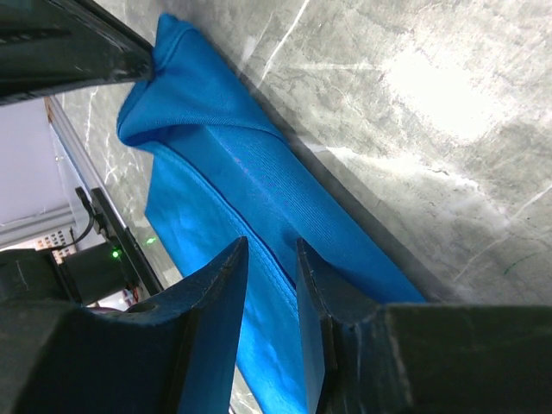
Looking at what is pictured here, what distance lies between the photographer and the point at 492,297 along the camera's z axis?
0.097 metres

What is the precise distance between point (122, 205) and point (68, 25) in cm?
27.7

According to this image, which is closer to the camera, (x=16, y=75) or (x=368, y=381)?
(x=368, y=381)

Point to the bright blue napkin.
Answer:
(216, 147)

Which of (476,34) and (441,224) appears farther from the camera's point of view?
(441,224)

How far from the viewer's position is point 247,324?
0.206m

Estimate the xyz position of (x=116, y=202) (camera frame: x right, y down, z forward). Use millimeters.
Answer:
(-198, -4, 400)

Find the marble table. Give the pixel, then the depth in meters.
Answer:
(448, 96), 0.089 meters

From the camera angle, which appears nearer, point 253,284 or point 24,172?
point 253,284

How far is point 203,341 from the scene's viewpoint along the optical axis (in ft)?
0.228

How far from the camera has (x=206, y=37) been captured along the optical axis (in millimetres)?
162

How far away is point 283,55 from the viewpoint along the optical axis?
0.128m

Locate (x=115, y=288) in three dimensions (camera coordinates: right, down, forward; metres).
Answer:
(-0.194, 0.096, 0.389)

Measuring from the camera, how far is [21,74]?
0.461ft

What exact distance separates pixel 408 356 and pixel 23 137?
26.28 inches

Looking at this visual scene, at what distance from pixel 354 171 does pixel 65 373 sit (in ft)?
0.340

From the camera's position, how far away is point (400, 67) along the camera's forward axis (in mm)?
96

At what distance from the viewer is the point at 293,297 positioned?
0.163 m

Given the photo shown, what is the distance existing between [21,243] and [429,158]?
78.3cm
